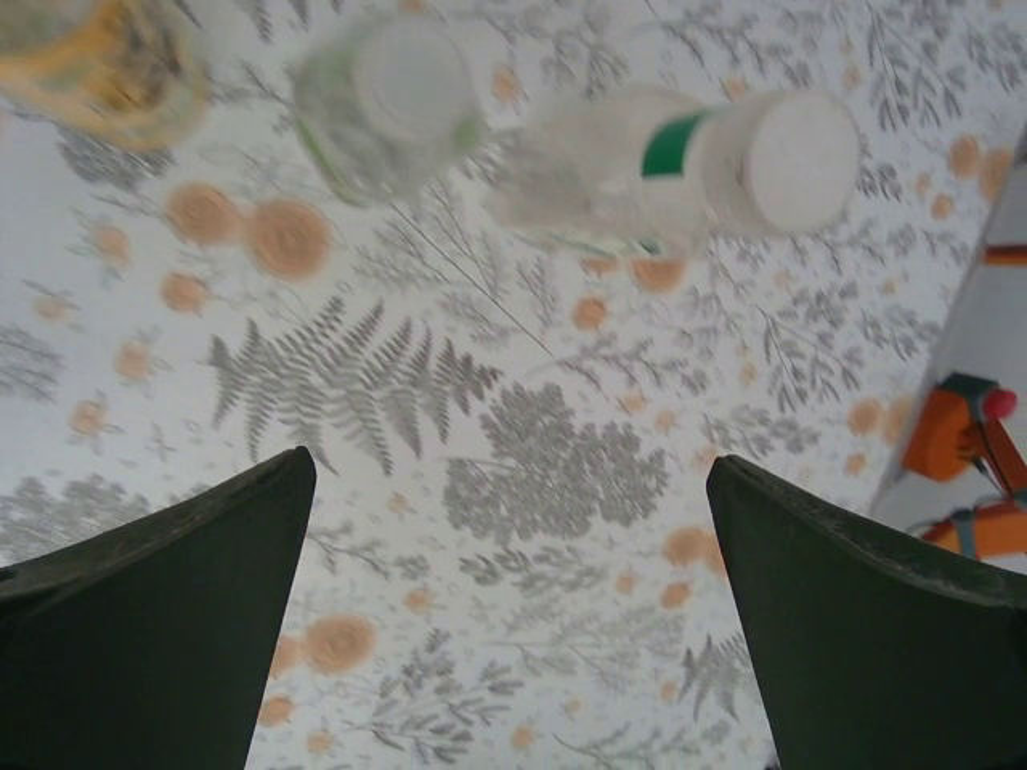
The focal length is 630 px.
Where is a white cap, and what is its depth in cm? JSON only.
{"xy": [414, 89], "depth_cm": 17.7}
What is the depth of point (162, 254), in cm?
30.3
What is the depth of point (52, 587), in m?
0.068
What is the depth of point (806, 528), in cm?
9.9
